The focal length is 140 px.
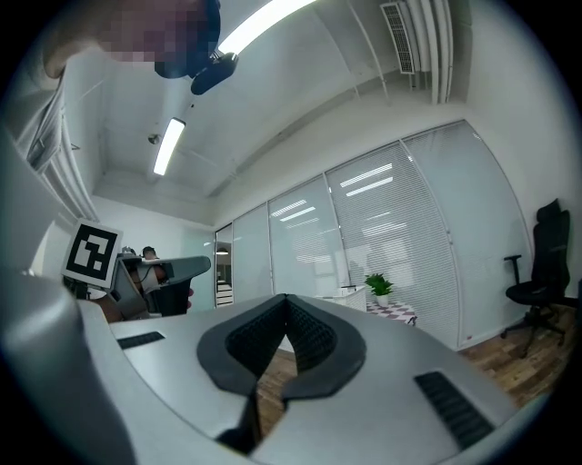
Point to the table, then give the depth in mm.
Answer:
(396,312), 770 mm

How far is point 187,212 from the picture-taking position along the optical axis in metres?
3.296

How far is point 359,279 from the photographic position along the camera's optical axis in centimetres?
133.0

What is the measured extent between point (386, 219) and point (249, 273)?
2.279 m

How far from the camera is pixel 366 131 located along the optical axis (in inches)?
61.45

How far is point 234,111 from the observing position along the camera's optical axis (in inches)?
70.24

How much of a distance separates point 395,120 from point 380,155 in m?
0.661

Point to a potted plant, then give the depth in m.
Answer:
(376,287), 1.038 m

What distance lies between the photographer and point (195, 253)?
10.174 ft

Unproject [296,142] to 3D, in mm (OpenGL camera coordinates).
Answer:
(91, 1677, -2365)

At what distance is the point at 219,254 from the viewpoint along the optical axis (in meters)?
3.393

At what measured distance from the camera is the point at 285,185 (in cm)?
228.2

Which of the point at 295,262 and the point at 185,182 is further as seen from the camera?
the point at 185,182

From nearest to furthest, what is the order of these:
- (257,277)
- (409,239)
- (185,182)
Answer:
1. (409,239)
2. (257,277)
3. (185,182)

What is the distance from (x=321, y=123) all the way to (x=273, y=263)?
2597 millimetres

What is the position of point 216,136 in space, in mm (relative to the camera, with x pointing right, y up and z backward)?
(-1438, 1806, -2171)

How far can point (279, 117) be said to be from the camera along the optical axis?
197.5cm

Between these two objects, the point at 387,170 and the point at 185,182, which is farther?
the point at 185,182

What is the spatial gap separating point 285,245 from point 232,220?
1.766 metres
